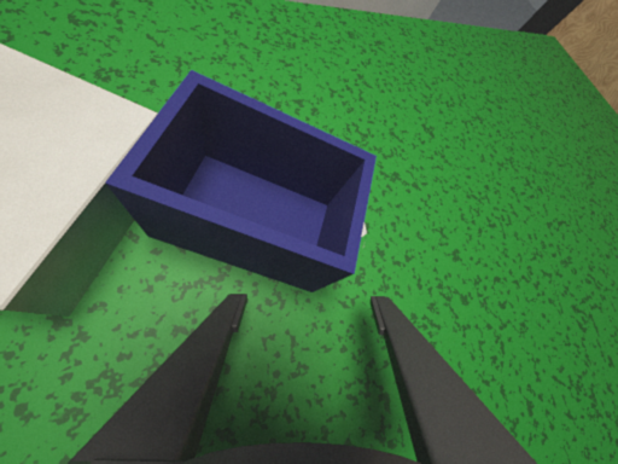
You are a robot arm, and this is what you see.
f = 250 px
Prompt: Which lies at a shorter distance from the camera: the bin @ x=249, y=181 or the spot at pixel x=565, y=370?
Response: bin @ x=249, y=181

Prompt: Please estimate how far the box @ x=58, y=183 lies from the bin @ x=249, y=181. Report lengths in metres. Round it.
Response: 0.09

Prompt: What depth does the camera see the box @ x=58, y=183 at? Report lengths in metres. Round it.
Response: 0.09

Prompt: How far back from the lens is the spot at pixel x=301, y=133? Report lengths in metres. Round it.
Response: 0.12

